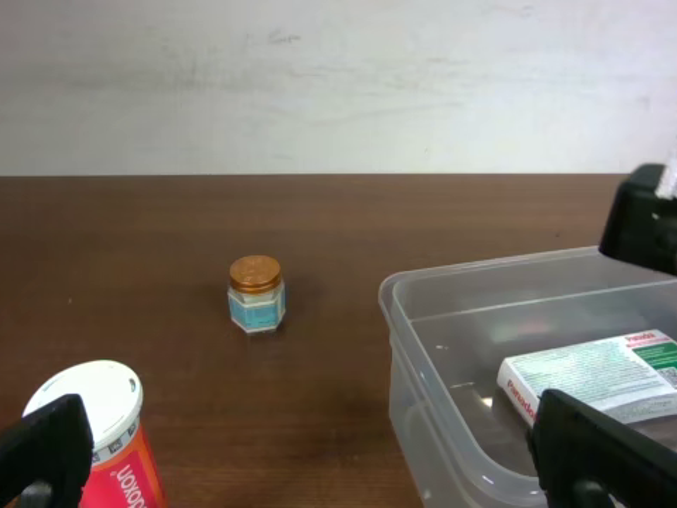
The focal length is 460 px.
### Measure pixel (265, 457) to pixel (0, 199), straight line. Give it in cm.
About 50.1 centimeters

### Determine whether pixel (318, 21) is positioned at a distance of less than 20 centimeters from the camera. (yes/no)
No

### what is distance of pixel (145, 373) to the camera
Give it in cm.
About 31.8 centimeters

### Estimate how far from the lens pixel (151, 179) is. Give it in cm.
About 59.8 centimeters

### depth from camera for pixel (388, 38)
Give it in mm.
About 535 millimeters

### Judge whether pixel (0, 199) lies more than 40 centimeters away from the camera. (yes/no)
Yes

